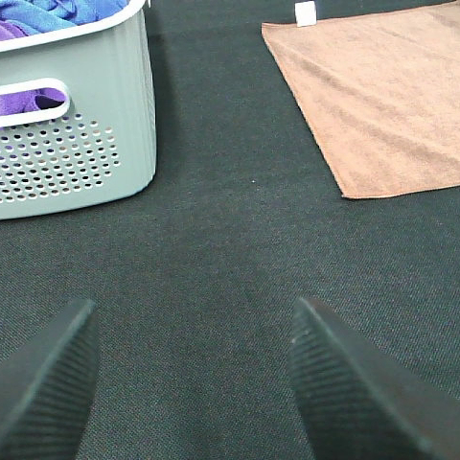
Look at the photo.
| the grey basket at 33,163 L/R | Left. |
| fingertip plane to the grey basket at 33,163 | 29.2 cm. |
